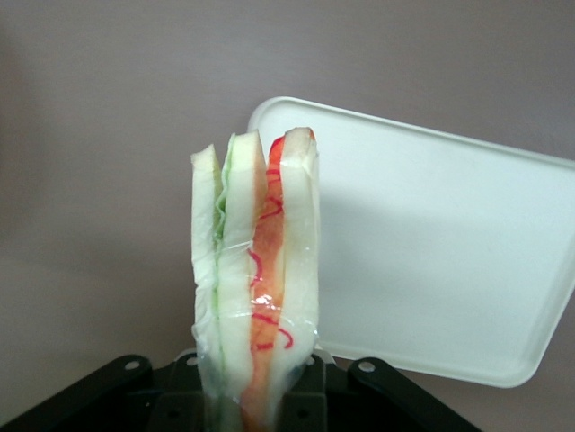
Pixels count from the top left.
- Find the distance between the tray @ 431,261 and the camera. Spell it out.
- thirty-eight centimetres
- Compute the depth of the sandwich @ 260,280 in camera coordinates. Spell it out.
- ten centimetres
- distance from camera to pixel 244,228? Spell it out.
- eleven centimetres
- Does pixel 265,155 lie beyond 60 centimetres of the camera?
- no
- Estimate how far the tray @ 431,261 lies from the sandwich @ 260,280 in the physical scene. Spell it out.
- thirty-two centimetres
